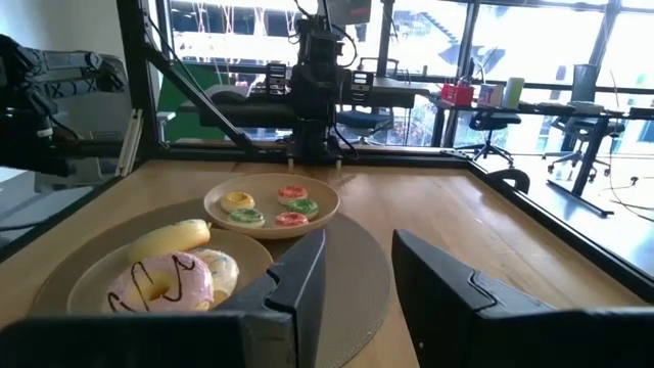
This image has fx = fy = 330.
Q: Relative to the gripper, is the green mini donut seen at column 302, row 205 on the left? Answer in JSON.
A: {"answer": true}
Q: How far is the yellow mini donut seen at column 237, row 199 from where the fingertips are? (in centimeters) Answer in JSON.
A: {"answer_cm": 41.9}
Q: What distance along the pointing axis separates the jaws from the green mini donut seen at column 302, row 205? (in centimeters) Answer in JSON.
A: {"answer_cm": 35.1}
